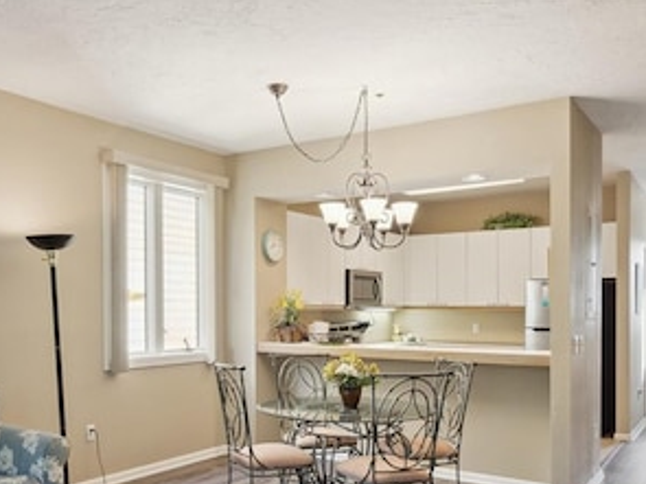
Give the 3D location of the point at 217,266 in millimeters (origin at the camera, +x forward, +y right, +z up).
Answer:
(5932, -963, -230)

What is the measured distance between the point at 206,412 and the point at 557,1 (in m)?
4.08

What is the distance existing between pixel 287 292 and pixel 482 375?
1.94 m

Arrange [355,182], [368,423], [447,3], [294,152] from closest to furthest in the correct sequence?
[447,3] < [368,423] < [355,182] < [294,152]

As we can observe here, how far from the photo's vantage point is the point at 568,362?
15.1ft

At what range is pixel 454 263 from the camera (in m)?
7.05

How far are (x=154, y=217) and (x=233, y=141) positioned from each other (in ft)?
3.08

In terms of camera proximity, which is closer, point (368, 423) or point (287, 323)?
point (368, 423)

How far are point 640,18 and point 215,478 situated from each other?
159 inches

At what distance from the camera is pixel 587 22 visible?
11.8ft

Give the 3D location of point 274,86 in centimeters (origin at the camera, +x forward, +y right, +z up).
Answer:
(432, -32, 96)

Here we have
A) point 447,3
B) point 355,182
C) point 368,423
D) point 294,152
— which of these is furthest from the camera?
point 294,152

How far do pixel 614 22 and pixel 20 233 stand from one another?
144 inches

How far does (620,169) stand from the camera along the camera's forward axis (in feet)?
23.4

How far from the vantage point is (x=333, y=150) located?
222 inches

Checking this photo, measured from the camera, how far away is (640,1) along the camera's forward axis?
339cm

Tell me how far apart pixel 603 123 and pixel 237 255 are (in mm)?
3101

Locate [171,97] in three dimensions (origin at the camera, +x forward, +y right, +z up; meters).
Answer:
(4.50, -1.03, 0.95)

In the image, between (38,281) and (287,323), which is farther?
(287,323)

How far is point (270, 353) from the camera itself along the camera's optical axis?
19.4 feet

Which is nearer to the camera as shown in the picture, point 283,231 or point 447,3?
point 447,3

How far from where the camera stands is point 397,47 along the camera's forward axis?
12.4 ft

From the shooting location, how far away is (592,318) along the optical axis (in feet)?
17.4
